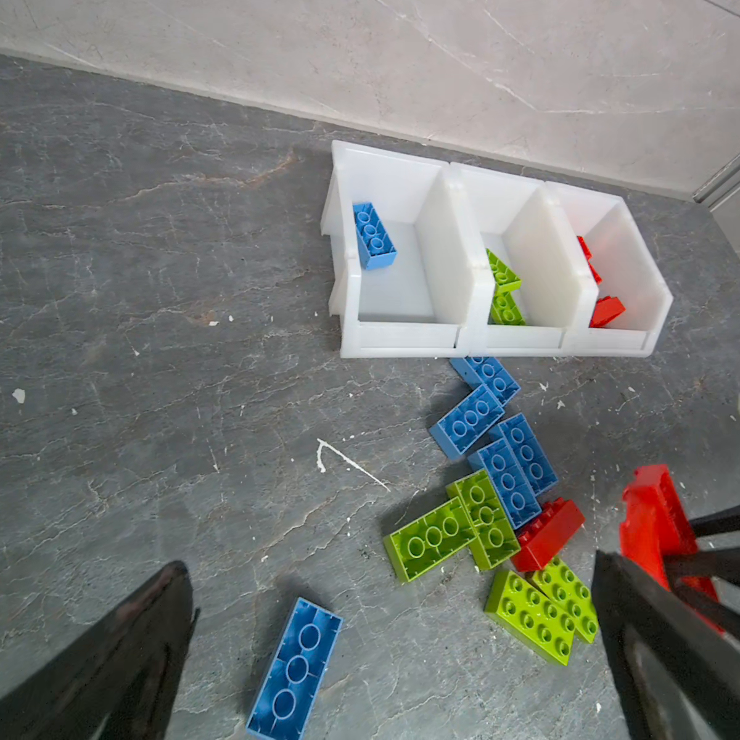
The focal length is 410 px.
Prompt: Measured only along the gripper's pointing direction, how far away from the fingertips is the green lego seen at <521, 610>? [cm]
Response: 13.3 cm.

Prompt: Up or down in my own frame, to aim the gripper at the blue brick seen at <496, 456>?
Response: Down.

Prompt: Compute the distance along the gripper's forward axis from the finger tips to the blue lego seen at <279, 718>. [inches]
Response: 2.4 in.

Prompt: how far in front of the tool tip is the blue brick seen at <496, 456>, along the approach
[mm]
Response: 218 mm.

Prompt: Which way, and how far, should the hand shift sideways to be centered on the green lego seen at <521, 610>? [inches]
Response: Right 3.7 in.

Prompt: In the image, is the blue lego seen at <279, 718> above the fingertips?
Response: No.

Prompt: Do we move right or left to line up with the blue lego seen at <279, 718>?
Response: Left.

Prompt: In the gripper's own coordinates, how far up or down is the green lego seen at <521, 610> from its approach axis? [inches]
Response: Down 8.3 in.

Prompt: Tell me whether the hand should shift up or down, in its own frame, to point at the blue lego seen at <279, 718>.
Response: Down.

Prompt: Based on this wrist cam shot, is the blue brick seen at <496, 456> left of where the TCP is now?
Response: No.

